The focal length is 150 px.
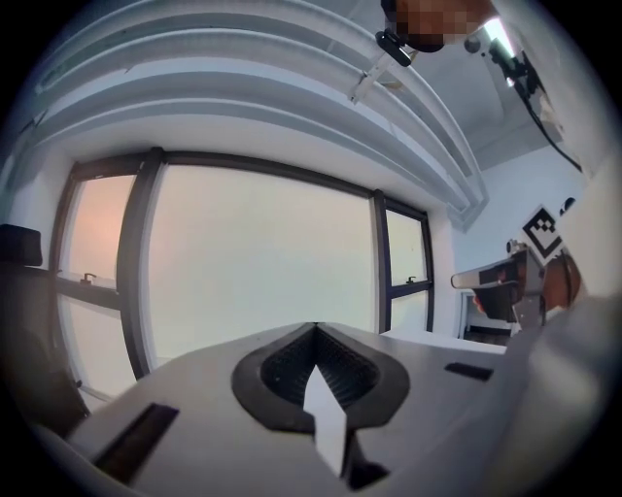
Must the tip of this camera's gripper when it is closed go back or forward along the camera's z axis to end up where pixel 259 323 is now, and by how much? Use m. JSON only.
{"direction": "forward", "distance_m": 0.640}

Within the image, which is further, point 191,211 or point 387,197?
point 387,197

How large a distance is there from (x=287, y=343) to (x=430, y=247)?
7.631 ft

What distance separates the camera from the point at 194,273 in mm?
654

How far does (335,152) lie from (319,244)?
2.116ft

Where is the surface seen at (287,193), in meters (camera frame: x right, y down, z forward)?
(-0.182, -0.386, 0.978)

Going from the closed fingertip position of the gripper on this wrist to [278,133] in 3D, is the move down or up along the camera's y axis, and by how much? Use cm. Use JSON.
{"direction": "up", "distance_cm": 72.7}

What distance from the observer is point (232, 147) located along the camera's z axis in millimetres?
759

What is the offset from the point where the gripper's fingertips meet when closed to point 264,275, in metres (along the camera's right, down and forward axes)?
(-0.289, 0.101, 0.709)

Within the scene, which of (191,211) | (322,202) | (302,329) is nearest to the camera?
(302,329)

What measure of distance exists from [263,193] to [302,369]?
988 mm

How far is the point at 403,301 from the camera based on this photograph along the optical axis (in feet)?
4.543

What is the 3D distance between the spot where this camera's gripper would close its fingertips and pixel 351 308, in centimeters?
103.6

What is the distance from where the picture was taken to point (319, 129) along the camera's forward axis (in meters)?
0.776

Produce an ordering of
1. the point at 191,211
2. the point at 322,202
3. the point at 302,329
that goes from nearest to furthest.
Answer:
the point at 302,329 < the point at 191,211 < the point at 322,202

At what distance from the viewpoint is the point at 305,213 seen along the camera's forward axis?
101.1cm

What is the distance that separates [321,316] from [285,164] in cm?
110.5

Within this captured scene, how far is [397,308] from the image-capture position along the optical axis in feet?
4.331

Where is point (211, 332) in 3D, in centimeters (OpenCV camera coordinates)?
(-54.7, 45.2, 63.1)

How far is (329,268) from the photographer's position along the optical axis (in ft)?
3.321

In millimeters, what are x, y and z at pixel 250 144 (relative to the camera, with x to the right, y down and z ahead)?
(-395, -659, 763)

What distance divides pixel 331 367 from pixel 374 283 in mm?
1224

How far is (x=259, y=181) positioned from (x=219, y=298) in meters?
0.773

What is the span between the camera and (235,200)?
820 mm

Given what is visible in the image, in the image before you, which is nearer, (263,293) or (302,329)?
(302,329)

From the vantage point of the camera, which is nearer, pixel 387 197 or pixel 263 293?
pixel 263 293

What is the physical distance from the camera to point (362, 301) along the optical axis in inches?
42.78
